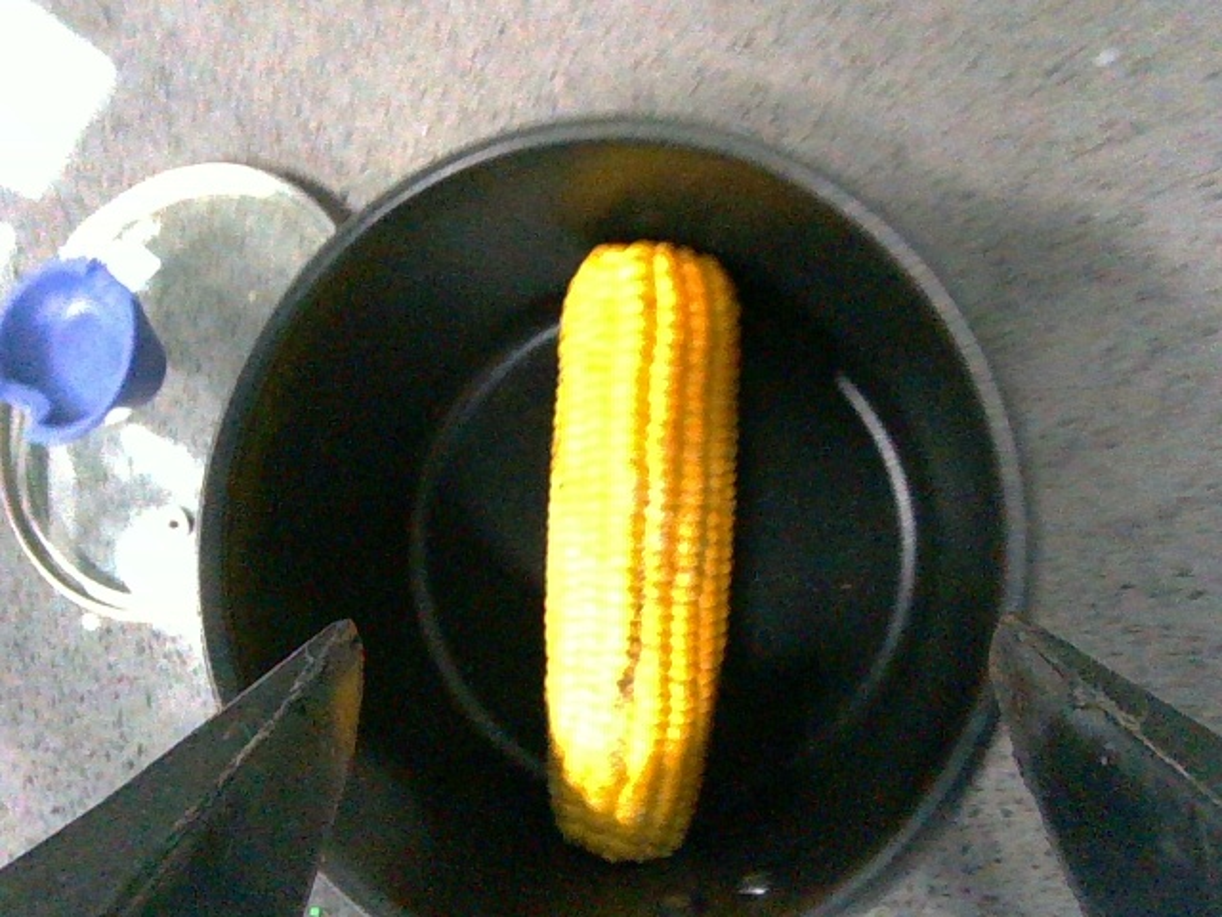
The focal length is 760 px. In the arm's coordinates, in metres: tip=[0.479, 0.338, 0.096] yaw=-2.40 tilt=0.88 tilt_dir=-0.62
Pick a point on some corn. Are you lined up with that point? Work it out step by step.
Corn: pixel (644, 537)
Spot straight below the gripper: (739, 687)
Gap right in the image ≈ -0.018 m
Gap up in the image ≈ 0.032 m
Image right, in the arm's axes = (cos(yaw), sin(yaw)) = (cos(-2.40), sin(-2.40)) = (-0.737, -0.675)
Image up, in the arm's axes = (-sin(yaw), cos(yaw)) = (0.675, -0.737)
Move = gap right × image right + gap up × image up = -0.018 × (-0.737, -0.675) + 0.032 × (0.675, -0.737) = (0.035, -0.011) m
New position = tip + move = (0.479, 0.338) + (0.035, -0.011) = (0.514, 0.327) m
Distance to move = √(0.035² + (-0.011)²) = 0.037 m
Lined up (within 0.02 m)? 0.037 ≥ 0.02, so no
